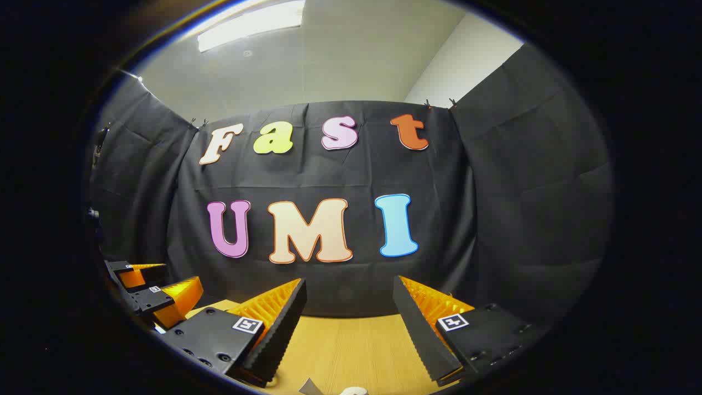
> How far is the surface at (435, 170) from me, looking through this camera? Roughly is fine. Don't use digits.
eighty-nine centimetres
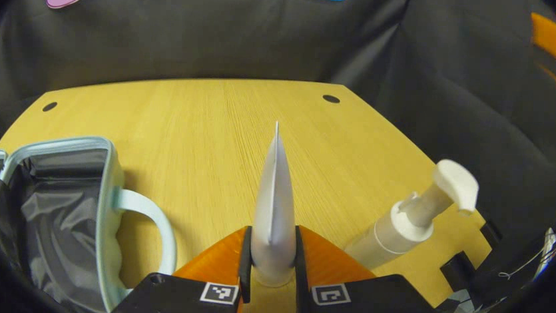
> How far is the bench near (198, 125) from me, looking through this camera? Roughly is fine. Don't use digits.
thirty-nine centimetres
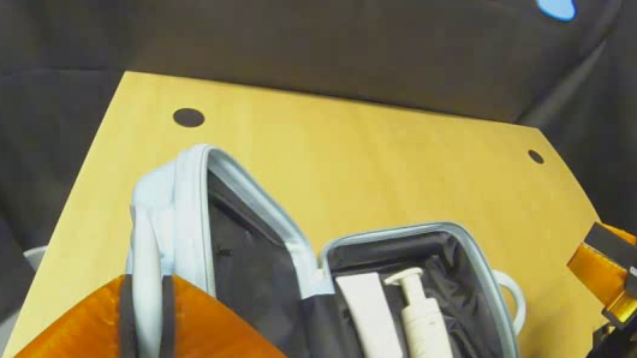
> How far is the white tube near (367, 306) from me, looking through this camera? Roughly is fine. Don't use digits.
forty-one centimetres
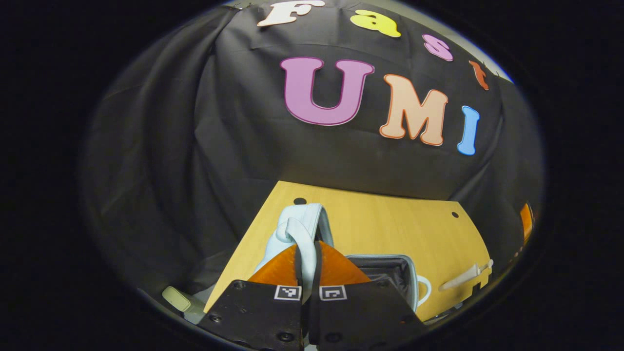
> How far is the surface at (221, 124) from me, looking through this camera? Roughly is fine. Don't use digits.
fifty-six centimetres
